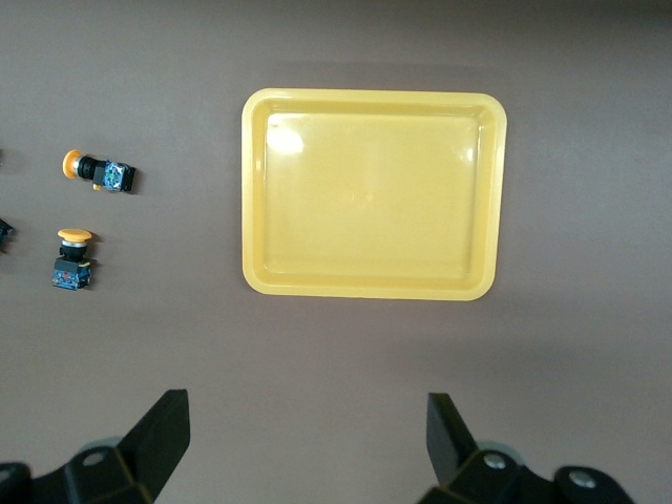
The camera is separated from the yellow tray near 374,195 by 55.0 cm.
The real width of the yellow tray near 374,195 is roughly 33.6 cm.
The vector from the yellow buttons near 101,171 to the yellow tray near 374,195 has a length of 36.2 cm.
